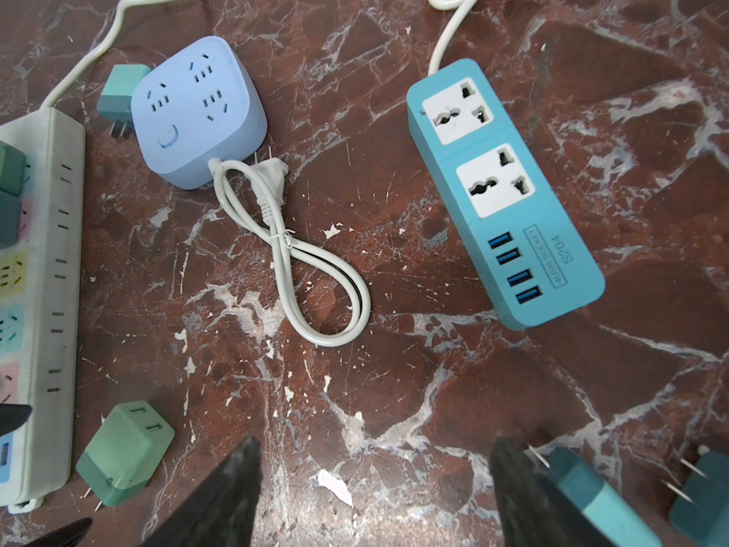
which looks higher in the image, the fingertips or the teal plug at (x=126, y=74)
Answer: The teal plug at (x=126, y=74)
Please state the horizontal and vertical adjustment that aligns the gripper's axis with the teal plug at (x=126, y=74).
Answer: Left by 21.2 cm / up by 11.3 cm
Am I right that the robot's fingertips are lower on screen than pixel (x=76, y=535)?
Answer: No
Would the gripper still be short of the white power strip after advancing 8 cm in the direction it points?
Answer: Yes
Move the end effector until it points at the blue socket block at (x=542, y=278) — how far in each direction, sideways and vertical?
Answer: Right by 9.3 cm / up by 1.2 cm
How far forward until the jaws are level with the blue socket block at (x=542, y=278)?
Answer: 8.3 cm
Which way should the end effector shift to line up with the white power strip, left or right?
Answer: Left
